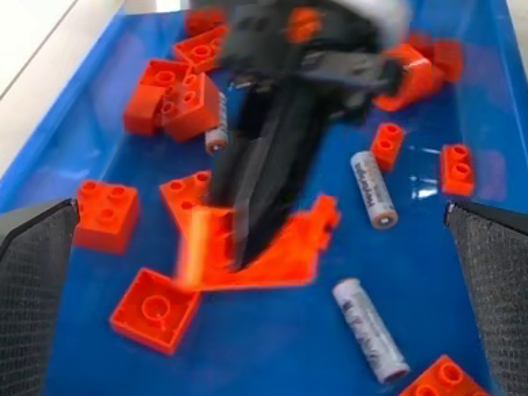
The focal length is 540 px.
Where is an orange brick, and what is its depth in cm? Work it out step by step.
Location: (109, 207)
Endpoints: (101, 249), (111, 185)
Apparent size = √((111 − 101)² + (249 − 185)²) = 65 px
True size ≈ 3.2 cm
Depth = focal length × true size ÷ apparent size = 540 × 3.2 ÷ 65 = 26.6 cm
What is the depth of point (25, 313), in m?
0.076
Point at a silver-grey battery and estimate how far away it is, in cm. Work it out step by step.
Location: (381, 351)
Endpoints: (341, 281), (395, 377)
Apparent size = √((395 − 341)² + (377 − 281)²) = 110 px
True size ≈ 4.6 cm
Depth = focal length × true size ÷ apparent size = 540 × 4.6 ÷ 110 = 22.6 cm
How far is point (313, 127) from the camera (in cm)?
20.5
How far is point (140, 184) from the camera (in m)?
0.300
